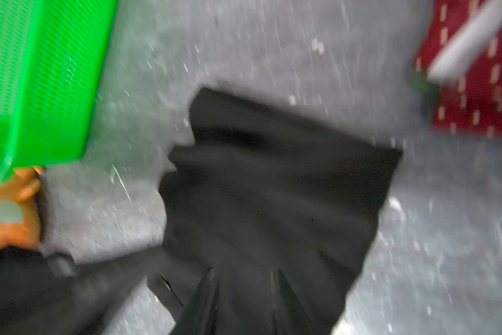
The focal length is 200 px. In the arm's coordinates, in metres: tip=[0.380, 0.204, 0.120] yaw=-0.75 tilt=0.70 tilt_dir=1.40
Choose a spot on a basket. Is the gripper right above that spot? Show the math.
Basket: pixel (43, 27)
Where the gripper would land: (292, 233)
Error right in the picture ≈ -0.287 m
Error up in the picture ≈ 0.223 m
Picture right, in the arm's axes = (cos(yaw), sin(yaw)) = (cos(-0.75), sin(-0.75)) = (0.732, -0.682)
Picture up, in the arm's axes = (-sin(yaw), cos(yaw)) = (0.682, 0.732)
Move = error right × picture right + error up × picture up = -0.287 × (0.732, -0.682) + 0.223 × (0.682, 0.732) = (-0.058, 0.359) m
Target = tip + move = (0.380, 0.204) + (-0.058, 0.359) = (0.322, 0.563) m
Length of the move = √((-0.058)² + 0.359²) = 0.364 m
Lined up (within 0.02 m)? 0.364 ≥ 0.02, so no
